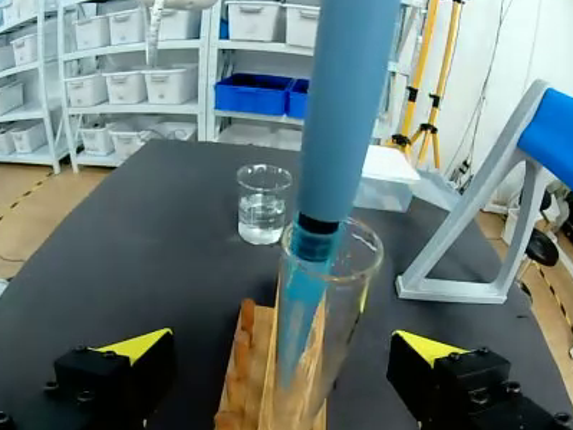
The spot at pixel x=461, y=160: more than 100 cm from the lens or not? yes
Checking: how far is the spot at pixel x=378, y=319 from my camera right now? 29.4 cm
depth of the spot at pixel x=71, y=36 166.8 cm
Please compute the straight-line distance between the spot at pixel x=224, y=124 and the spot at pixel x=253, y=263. 188.6 cm
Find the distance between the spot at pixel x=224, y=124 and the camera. 205.4 cm
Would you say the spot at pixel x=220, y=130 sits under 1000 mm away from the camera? no
